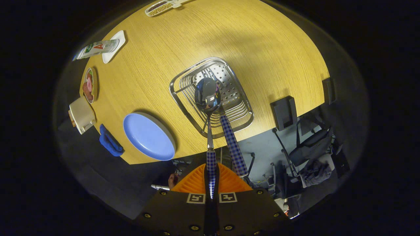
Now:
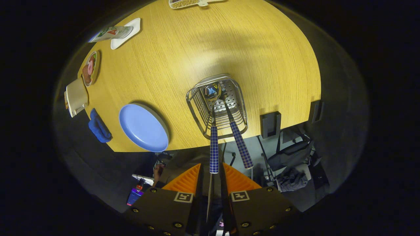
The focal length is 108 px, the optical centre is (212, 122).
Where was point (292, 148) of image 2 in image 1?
[313, 139]
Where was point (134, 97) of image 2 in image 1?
[134, 106]
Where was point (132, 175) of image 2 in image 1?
[151, 185]
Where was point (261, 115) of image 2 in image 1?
[271, 103]
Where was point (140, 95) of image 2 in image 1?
[139, 103]
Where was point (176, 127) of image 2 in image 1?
[179, 131]
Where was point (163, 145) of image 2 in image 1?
[170, 152]
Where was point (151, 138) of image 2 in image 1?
[158, 146]
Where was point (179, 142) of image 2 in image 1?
[187, 148]
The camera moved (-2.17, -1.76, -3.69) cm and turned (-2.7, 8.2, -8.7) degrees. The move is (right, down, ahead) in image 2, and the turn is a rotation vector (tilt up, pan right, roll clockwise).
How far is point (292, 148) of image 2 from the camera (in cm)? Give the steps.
Same point in image 1: (313, 139)
Lens distortion: too large to triangulate
Estimated depth ~ 72.1 cm
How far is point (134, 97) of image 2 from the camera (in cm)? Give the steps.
Same point in image 1: (134, 106)
Lens distortion: too large to triangulate
Estimated depth ~ 26.4 cm
